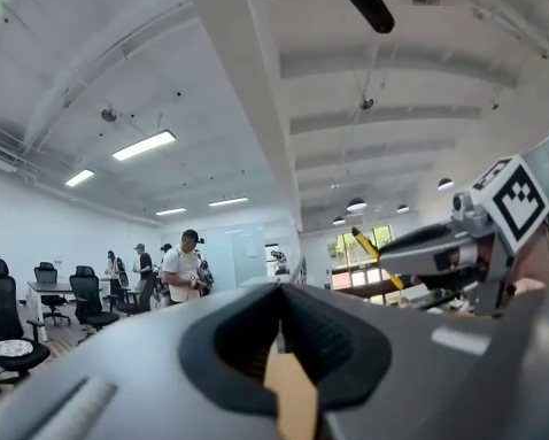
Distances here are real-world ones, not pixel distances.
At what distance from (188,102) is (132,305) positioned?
139.36 inches

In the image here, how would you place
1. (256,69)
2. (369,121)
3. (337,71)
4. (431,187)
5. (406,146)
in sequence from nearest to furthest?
1. (256,69)
2. (337,71)
3. (369,121)
4. (406,146)
5. (431,187)

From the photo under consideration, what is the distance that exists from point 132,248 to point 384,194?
8.74 metres

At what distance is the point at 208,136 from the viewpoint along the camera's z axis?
314.2 cm

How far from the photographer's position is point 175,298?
1.73 m

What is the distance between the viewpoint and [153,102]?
80.30 inches

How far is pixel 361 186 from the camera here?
5.89 metres

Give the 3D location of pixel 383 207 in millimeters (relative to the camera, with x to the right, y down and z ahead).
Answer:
(3965, -382, 5743)

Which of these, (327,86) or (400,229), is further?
(400,229)

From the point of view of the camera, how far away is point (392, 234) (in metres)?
5.52

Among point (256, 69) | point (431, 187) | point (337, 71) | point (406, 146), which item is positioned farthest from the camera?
point (431, 187)

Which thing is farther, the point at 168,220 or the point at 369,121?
the point at 168,220

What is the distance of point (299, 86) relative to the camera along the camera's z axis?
7.615 feet

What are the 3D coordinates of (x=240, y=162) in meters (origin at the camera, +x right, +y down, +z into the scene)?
(-0.895, -1.497, 4.328)

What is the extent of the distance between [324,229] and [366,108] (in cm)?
436.4

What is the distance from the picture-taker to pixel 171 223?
570.0 centimetres

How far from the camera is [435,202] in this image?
199.52 inches

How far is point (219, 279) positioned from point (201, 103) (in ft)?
15.92

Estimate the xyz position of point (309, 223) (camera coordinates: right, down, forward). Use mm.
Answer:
(1186, 128, 5834)

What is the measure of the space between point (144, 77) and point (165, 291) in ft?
9.24

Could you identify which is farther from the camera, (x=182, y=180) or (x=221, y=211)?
(x=221, y=211)

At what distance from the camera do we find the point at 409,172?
509.0 centimetres

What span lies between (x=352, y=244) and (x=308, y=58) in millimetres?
5461
